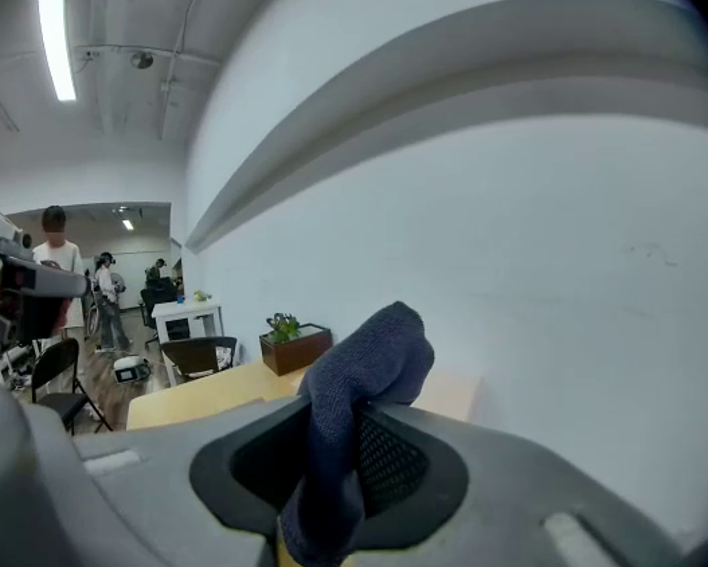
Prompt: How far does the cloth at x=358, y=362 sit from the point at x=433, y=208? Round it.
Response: 40 cm

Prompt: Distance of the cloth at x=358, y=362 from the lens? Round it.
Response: 9 cm

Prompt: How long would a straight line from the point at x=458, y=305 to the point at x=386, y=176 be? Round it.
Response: 34 cm

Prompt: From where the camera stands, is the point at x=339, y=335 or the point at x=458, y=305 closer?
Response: The point at x=458, y=305

